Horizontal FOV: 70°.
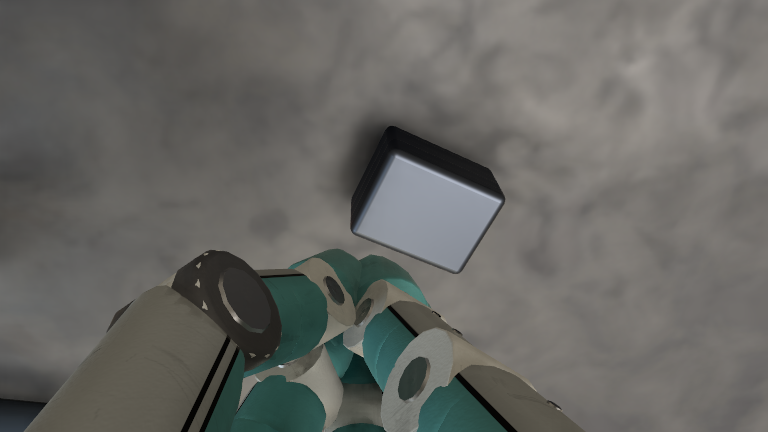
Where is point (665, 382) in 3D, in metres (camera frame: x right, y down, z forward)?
(0.146, 0.086, 0.287)

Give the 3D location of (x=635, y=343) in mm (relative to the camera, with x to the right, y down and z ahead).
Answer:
(125, 63, 274)

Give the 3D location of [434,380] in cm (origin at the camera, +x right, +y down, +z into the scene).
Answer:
(0.7, 2.3, 7.9)

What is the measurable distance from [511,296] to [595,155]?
0.075m

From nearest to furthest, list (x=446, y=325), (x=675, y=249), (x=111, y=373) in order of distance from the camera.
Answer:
(x=111, y=373), (x=446, y=325), (x=675, y=249)

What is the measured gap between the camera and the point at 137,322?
6.7cm

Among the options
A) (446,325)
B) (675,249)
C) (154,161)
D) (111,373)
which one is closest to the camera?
(111,373)

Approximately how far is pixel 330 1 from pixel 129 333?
0.525ft

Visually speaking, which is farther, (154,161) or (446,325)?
(154,161)

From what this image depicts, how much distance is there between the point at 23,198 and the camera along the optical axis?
0.744 feet

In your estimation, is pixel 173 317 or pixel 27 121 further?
pixel 27 121

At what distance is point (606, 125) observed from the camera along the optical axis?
0.222 m

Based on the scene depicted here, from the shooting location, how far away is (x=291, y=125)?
8.54 inches

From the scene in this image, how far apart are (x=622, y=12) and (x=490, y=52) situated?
0.049 meters

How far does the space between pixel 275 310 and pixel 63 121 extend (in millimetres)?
173

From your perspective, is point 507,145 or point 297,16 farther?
point 507,145

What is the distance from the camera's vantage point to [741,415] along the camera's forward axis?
0.985ft

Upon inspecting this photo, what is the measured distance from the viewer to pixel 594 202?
237 millimetres

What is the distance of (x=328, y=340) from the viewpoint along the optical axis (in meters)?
0.113

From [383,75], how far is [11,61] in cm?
13.6

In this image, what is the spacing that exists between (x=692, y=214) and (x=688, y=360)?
0.086 m

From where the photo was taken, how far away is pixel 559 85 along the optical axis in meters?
0.214

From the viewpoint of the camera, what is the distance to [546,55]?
0.208 meters
